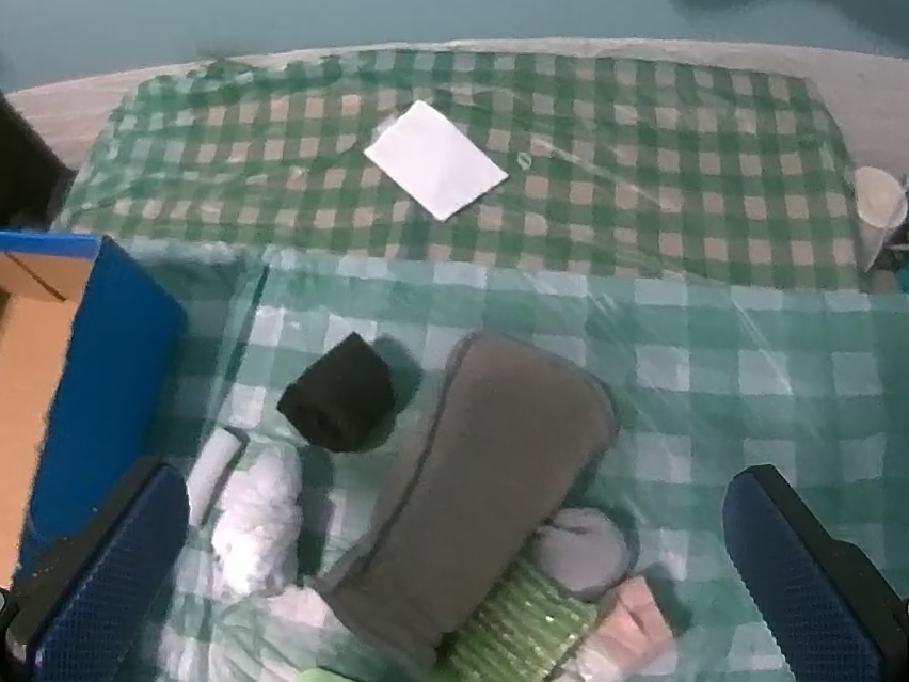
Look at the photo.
Operator: To stack the black roll @ [341, 407] on top of the green ribbed roll @ [528, 625], which way across the picture must the black roll @ [341, 407] be moved, left or right?
Robot: right
Operator: A tight bounding box around the black roll @ [341, 407] must grow to also include the green ribbed roll @ [528, 625]. Which side edge has to be pushed outward, the right or left one?
Robot: right
